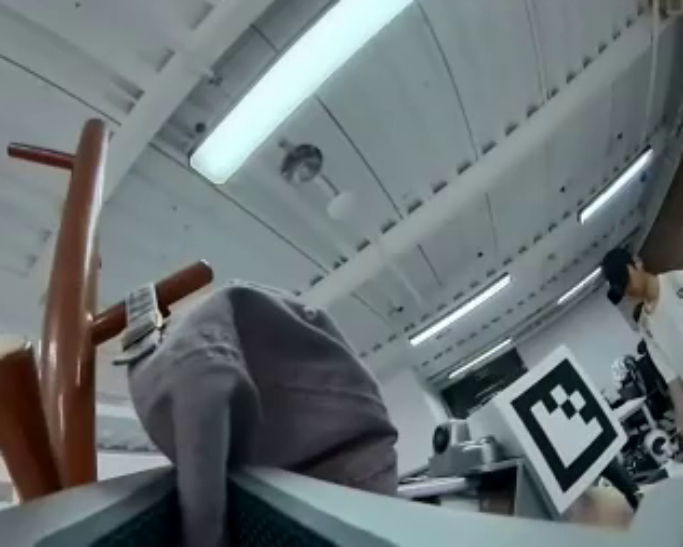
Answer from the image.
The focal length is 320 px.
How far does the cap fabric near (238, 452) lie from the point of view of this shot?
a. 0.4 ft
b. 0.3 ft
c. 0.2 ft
b
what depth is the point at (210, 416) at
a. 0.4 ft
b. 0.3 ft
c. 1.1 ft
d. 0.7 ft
b
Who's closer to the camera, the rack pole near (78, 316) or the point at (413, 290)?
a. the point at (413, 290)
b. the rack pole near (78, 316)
b
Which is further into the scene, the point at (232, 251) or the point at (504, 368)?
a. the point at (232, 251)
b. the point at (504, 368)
b
